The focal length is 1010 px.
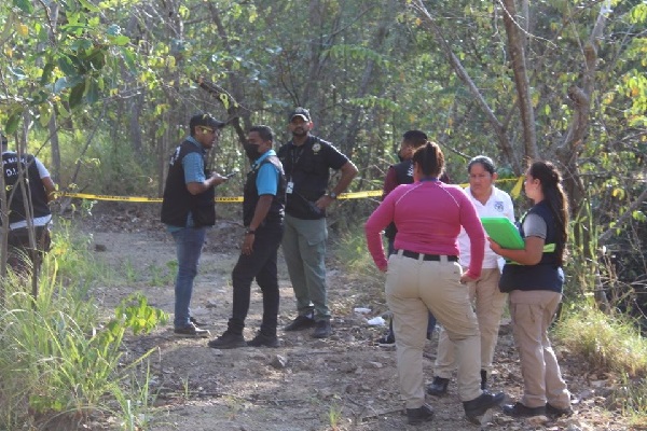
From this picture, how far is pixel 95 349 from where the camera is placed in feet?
19.6

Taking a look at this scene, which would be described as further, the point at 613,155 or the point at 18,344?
the point at 613,155

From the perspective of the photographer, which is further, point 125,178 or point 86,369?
point 125,178

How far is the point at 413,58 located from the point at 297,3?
1.86 m

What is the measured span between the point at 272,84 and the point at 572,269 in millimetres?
6414

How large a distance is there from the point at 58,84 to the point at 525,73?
4092 millimetres

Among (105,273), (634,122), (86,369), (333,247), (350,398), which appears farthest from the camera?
(333,247)

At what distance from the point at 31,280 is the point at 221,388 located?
1531 mm

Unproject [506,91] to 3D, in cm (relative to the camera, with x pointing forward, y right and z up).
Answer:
(986, 179, 122)

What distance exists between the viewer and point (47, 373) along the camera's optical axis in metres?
5.82

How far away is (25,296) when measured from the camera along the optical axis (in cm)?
673

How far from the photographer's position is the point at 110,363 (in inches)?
235

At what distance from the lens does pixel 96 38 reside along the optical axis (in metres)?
6.07

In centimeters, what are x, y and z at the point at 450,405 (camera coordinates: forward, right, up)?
(689, 87, -130)

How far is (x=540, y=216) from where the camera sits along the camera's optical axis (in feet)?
20.8

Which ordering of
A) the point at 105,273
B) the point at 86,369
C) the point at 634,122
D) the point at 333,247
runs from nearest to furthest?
the point at 86,369, the point at 634,122, the point at 105,273, the point at 333,247

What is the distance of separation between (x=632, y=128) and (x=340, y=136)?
5.31 metres

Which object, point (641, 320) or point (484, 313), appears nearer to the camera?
point (484, 313)

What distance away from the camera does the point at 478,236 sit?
6145 millimetres

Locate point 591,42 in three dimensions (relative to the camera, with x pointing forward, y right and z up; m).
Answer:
(8.55, 2.27, 1.47)

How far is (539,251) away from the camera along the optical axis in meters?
6.27

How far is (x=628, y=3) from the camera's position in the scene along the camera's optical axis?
12.0 m

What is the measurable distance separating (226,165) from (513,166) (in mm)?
7327
